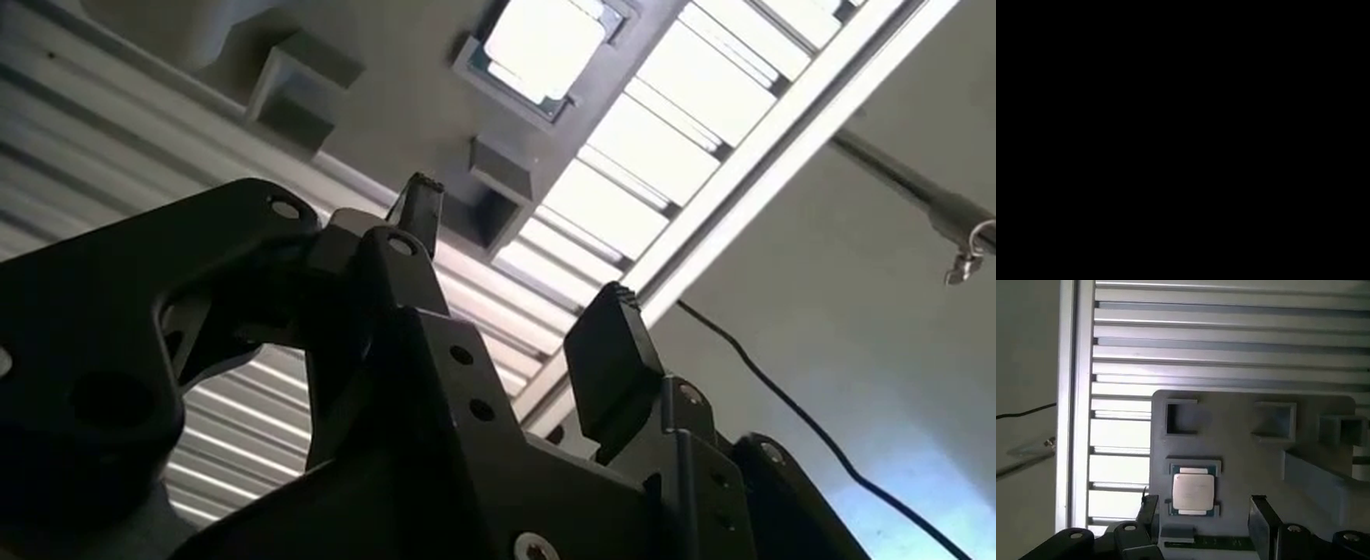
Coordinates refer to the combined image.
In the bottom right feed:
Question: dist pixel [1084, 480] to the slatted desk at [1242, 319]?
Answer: The distance separating pixel [1084, 480] and the slatted desk at [1242, 319] is roughly 24.5 centimetres.

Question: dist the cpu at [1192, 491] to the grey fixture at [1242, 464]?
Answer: The distance separating the cpu at [1192, 491] and the grey fixture at [1242, 464] is roughly 6.1 centimetres.

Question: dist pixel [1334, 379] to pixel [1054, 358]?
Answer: The distance separating pixel [1334, 379] and pixel [1054, 358] is roughly 105.8 centimetres.

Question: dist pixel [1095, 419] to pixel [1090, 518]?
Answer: The distance separating pixel [1095, 419] and pixel [1090, 518] is roughly 11.1 centimetres.

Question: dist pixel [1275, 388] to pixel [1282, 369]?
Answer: The distance separating pixel [1275, 388] and pixel [1282, 369] is roughly 2.2 centimetres.

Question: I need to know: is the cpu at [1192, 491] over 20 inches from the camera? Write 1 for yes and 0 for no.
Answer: 0

